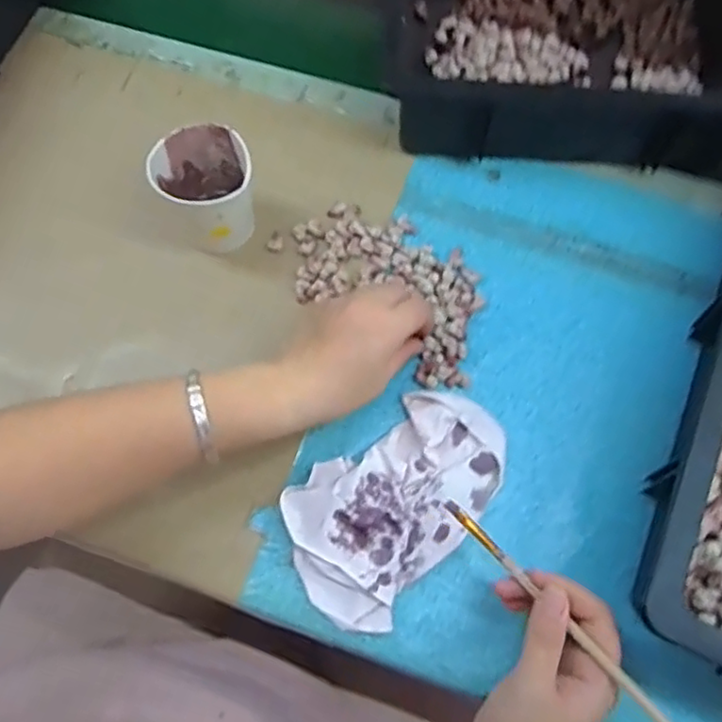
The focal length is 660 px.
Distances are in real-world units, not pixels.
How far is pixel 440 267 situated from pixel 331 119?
0.600ft

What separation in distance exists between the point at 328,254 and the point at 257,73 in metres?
0.213

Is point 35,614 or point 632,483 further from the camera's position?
point 35,614

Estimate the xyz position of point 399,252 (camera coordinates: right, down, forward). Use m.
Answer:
(0.031, -0.088, 0.527)

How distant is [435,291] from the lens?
0.512 meters

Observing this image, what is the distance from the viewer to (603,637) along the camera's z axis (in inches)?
14.39

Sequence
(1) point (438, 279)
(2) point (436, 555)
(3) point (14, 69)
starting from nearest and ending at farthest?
1. (2) point (436, 555)
2. (1) point (438, 279)
3. (3) point (14, 69)

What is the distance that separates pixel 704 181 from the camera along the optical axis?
55.4cm

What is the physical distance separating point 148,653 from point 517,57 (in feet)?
1.933

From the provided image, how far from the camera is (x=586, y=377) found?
495 millimetres

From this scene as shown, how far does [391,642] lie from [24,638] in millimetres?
295

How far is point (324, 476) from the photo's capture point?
0.454 meters

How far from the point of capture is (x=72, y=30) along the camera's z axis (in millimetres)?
629

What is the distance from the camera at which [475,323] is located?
20.08 inches

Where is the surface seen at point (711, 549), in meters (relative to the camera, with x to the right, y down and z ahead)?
(0.201, 0.108, 0.381)

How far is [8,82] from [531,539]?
1.945ft

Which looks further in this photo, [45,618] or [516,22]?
[516,22]

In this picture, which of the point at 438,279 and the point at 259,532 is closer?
the point at 259,532

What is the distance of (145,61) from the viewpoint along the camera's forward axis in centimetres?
60.8

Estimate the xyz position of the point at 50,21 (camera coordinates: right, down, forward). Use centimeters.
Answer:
(-30.2, -33.1, 63.2)

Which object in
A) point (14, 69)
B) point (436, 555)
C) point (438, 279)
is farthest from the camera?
point (14, 69)

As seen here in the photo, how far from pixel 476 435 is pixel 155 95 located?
0.413 meters

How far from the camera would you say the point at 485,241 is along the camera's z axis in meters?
0.537
